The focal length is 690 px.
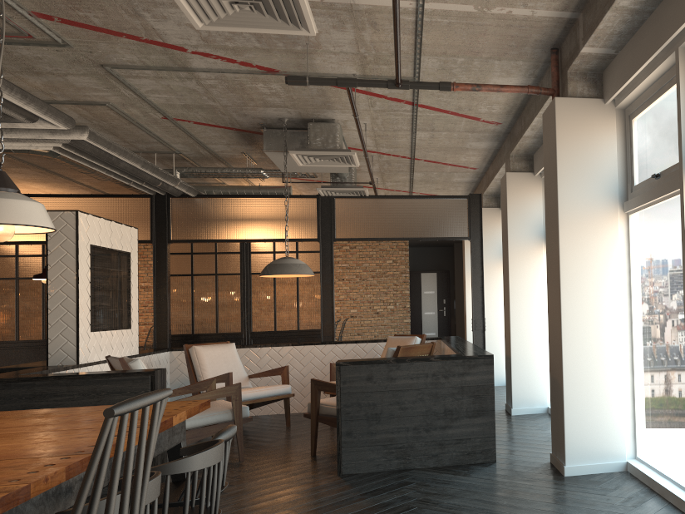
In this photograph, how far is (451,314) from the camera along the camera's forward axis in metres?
16.7

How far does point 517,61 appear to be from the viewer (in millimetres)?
5309

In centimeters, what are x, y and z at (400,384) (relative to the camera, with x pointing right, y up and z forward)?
(42, -95, 528)

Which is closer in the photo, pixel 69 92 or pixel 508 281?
pixel 69 92

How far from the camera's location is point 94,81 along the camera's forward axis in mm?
6494

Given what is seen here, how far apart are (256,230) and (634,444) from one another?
6.24 m

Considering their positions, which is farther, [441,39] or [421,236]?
[421,236]

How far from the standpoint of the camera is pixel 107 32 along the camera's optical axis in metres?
5.37

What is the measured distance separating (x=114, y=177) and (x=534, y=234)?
4.58m

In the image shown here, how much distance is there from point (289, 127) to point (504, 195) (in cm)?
234

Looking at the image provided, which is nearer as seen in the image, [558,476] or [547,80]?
[558,476]

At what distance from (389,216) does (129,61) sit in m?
4.32

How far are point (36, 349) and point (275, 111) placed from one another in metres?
5.68

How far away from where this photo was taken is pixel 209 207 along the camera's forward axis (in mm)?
9799

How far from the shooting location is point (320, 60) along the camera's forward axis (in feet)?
18.4

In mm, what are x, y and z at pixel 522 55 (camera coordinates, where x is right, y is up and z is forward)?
(1319, 1540, 5159)

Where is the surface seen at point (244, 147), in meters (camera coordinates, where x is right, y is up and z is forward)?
(-1.04, 1.24, 8.70)

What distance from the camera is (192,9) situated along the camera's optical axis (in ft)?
12.7

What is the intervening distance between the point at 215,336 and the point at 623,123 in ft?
24.0

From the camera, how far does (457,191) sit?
1146 cm

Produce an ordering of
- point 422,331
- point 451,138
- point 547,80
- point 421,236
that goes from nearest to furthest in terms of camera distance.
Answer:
point 547,80
point 451,138
point 421,236
point 422,331

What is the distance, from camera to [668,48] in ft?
12.0

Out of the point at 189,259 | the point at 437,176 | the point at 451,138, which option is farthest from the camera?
the point at 189,259
